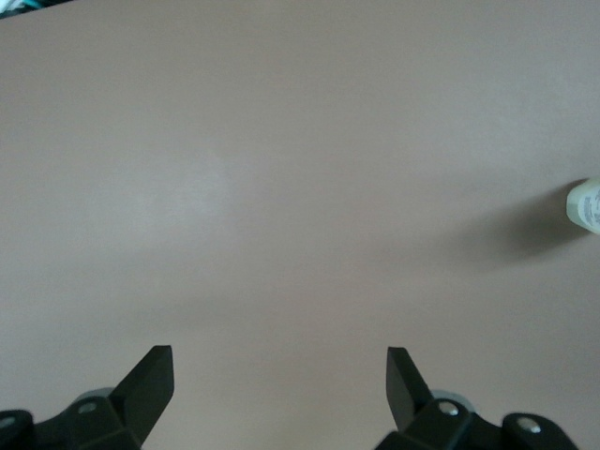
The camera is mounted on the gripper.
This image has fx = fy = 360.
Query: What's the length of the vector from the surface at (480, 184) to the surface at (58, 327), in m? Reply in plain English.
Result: Best guess: 0.675 m.
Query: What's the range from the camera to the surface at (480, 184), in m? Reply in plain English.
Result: Roughly 0.489 m from the viewpoint.
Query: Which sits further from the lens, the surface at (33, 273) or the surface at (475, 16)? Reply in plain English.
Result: The surface at (33, 273) sits farther back.
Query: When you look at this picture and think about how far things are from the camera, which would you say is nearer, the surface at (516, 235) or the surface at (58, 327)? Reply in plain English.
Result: The surface at (516, 235) is the nearer one.
